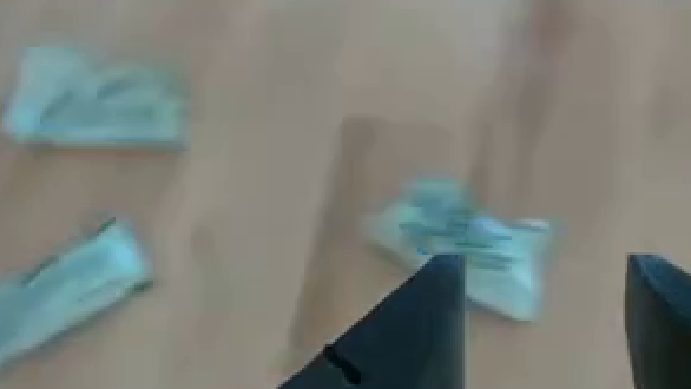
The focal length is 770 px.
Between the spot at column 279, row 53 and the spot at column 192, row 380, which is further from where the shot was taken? the spot at column 279, row 53
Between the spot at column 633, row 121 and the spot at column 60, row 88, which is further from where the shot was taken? the spot at column 60, row 88
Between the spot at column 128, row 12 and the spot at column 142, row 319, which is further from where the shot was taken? the spot at column 128, row 12
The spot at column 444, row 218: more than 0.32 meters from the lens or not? no
